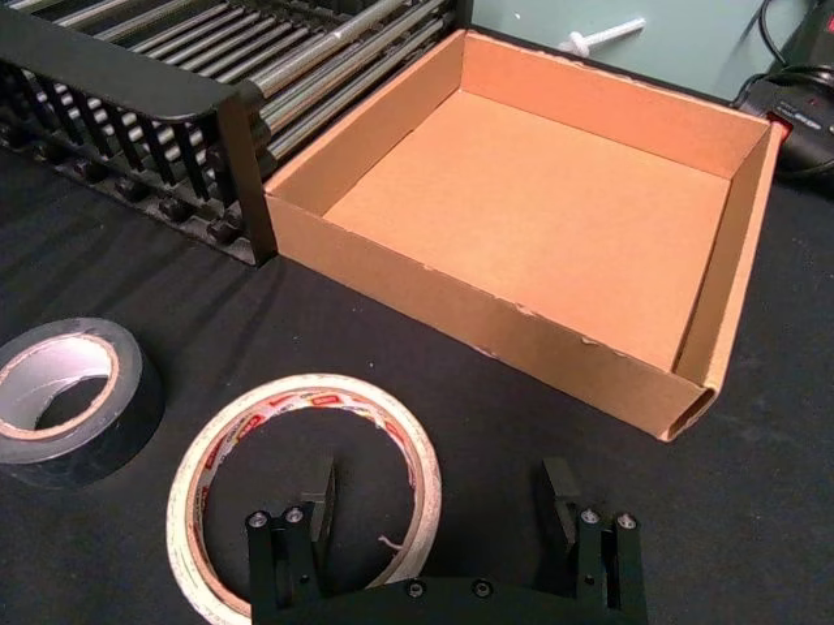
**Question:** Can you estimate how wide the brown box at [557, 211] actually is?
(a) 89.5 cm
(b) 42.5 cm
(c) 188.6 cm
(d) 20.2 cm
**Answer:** d

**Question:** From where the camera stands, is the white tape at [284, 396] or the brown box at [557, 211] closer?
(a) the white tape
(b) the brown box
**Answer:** a

